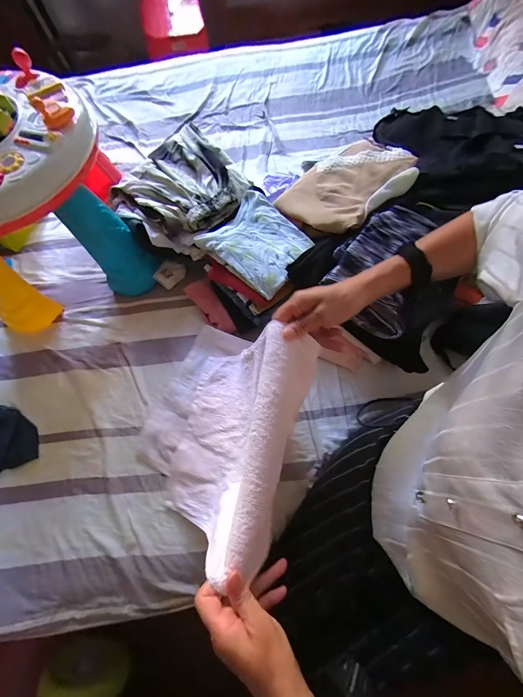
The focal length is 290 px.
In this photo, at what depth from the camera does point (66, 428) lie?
23.57 inches

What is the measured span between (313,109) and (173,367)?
0.979 meters

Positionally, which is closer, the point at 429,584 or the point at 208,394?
the point at 429,584

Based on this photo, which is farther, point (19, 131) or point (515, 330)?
point (19, 131)

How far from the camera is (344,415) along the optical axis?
0.585 meters

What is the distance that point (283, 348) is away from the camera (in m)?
0.377

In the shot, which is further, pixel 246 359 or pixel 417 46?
pixel 417 46

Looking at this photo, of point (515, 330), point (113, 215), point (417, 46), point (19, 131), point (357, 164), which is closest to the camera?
point (515, 330)

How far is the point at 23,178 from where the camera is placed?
449mm

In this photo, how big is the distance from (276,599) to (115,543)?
354mm

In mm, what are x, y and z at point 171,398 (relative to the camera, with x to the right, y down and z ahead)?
(-189, 105, 602)

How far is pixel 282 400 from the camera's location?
0.366 meters

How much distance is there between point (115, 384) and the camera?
625 millimetres

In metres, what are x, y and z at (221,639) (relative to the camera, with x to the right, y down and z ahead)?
(-0.037, 0.274, 0.272)

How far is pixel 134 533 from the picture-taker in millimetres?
527

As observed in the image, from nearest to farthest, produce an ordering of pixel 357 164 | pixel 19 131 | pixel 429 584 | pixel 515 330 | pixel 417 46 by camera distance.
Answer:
pixel 515 330 < pixel 429 584 < pixel 19 131 < pixel 357 164 < pixel 417 46

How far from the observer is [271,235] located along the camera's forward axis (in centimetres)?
62.4

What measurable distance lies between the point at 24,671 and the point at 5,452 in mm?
1076

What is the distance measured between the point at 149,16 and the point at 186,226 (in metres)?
1.451

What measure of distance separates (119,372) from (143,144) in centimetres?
76.6

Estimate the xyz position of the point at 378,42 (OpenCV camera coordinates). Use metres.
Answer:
(0.438, -1.148, 1.082)

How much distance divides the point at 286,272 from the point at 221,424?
1.079ft

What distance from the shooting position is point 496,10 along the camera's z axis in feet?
3.232
